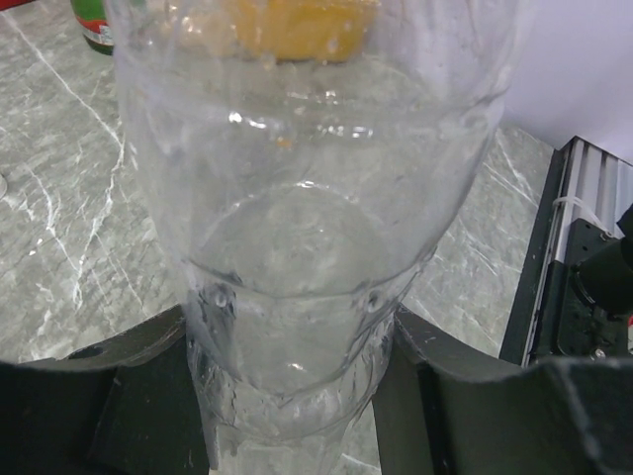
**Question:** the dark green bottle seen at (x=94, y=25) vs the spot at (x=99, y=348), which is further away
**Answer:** The dark green bottle seen at (x=94, y=25)

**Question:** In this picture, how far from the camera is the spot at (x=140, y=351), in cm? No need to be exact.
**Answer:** 8 cm

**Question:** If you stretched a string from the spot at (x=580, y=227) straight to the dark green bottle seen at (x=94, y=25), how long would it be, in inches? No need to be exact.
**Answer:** 23 in

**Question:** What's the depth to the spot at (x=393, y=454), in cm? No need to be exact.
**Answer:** 10 cm

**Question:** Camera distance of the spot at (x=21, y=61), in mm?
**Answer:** 399 mm

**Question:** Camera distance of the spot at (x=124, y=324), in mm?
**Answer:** 280 mm

